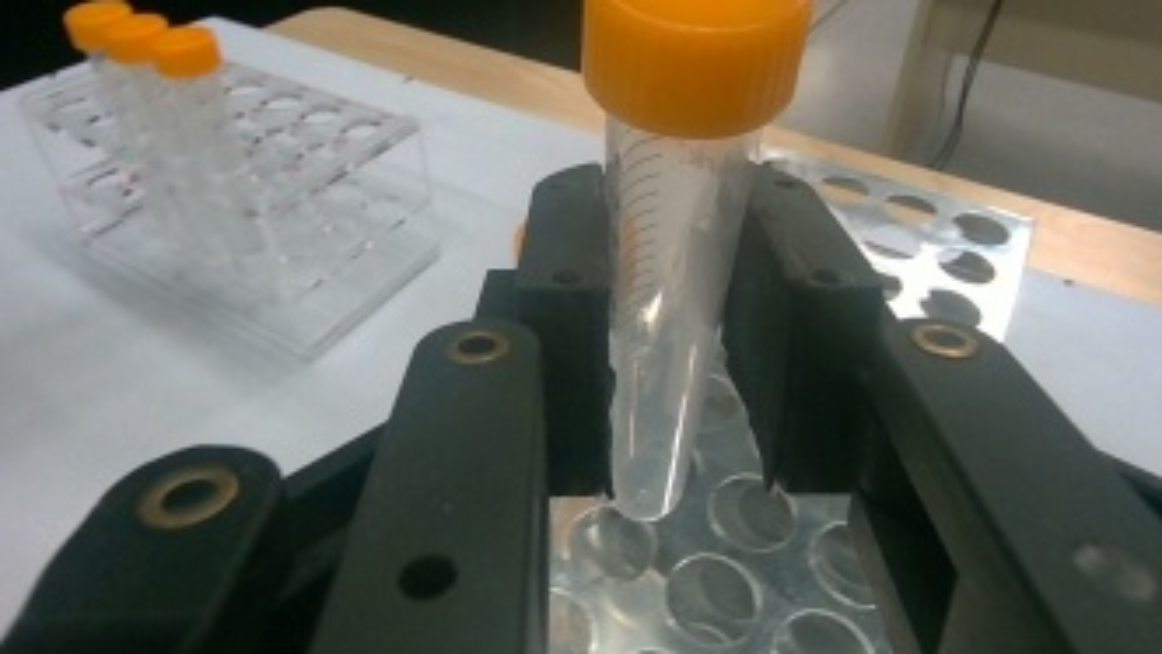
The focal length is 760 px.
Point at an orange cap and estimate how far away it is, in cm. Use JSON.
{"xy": [698, 15], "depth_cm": 5.9}
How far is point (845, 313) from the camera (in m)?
0.08
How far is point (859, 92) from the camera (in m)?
2.04
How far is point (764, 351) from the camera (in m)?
0.08
